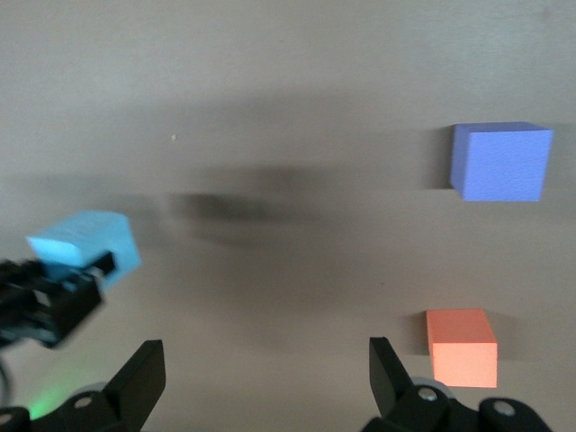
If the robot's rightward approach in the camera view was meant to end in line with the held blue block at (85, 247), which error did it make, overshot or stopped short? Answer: overshot
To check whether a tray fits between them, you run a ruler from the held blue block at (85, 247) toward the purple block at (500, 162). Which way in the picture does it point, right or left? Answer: right
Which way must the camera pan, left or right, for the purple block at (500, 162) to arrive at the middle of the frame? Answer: right
